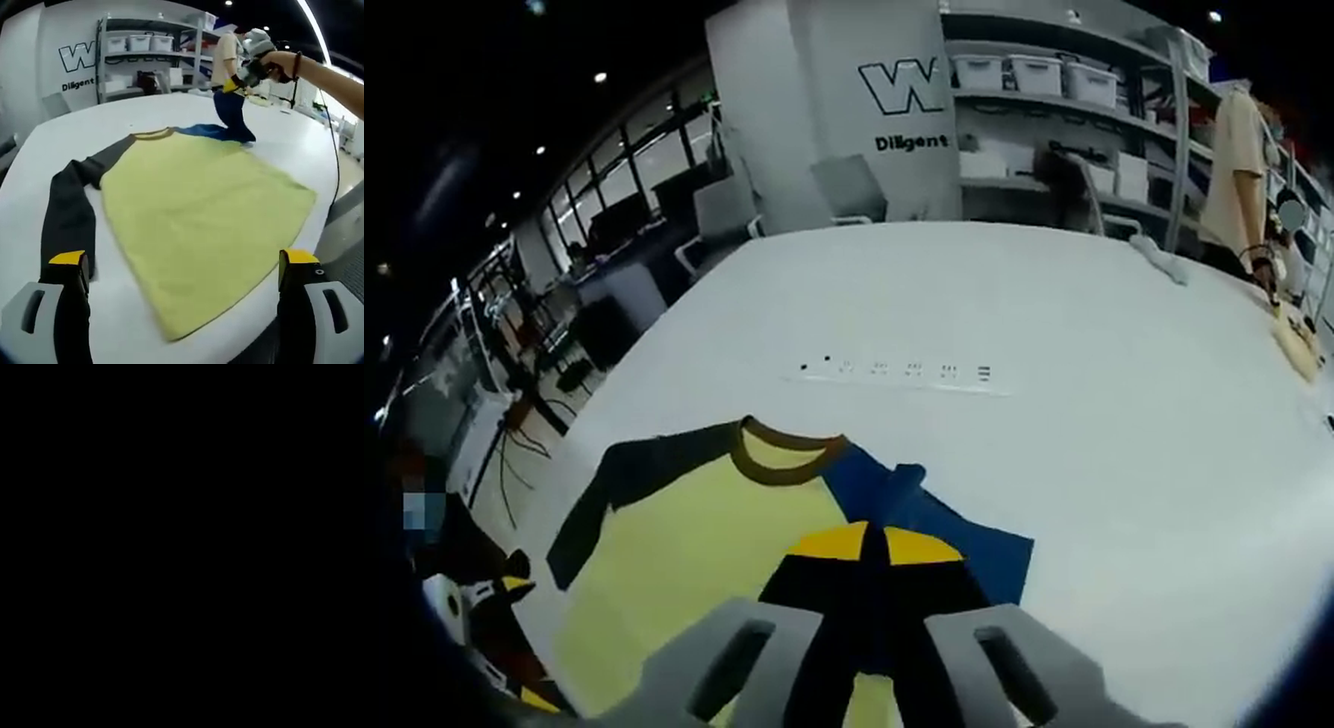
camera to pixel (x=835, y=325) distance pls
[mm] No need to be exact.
roughly 479 mm
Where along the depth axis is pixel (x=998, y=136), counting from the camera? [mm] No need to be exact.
roughly 1637 mm
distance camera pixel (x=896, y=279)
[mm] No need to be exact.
roughly 558 mm
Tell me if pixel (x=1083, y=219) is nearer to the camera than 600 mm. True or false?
false
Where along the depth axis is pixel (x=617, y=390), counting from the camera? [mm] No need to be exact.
roughly 471 mm
